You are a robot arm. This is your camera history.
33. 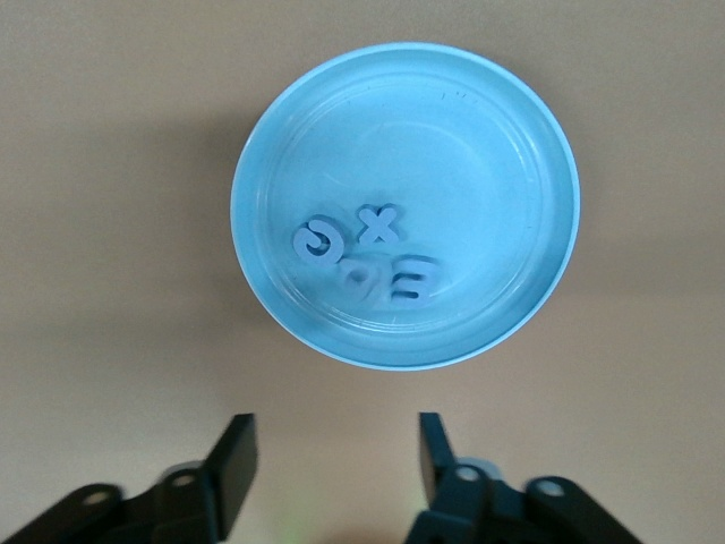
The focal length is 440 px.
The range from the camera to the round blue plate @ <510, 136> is 23.7 centimetres.
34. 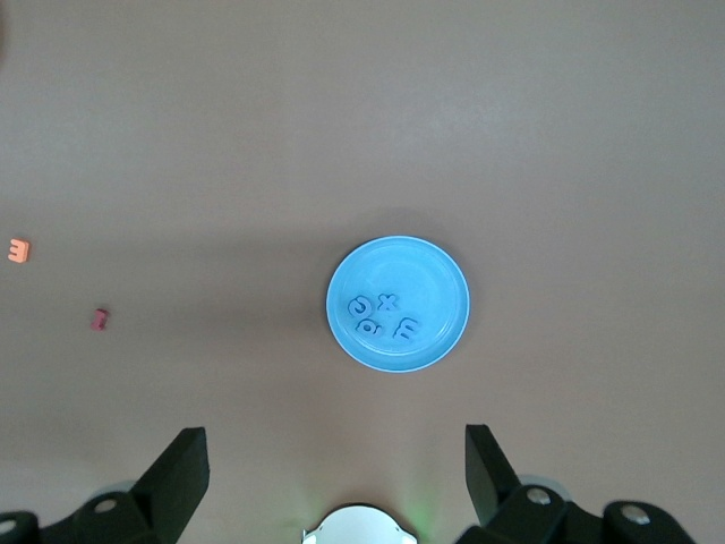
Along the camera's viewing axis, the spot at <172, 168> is 59.5 centimetres out.
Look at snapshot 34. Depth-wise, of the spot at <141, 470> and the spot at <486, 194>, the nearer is the spot at <486, 194>.
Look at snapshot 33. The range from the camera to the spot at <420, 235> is 27.0 centimetres.
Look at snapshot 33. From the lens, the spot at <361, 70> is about 22.1 centimetres away.
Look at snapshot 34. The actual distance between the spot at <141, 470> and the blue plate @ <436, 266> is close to 58.2 centimetres.
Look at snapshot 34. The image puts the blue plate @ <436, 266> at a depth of 60.7 centimetres.
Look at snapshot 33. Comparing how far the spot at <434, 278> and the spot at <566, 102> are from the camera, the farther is the spot at <434, 278>.
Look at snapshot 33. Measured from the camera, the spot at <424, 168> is 25.1 centimetres away.
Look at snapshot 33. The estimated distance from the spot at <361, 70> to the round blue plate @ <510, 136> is 8.7 centimetres.
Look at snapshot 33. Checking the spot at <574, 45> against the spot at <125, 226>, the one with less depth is the spot at <574, 45>.
